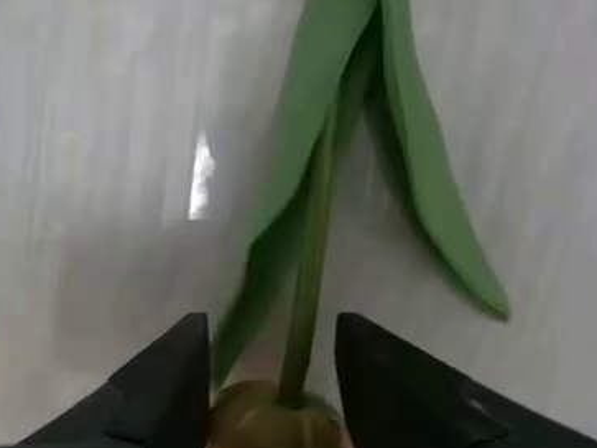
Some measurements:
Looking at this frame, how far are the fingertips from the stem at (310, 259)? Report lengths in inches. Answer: Roughly 0.8 in.
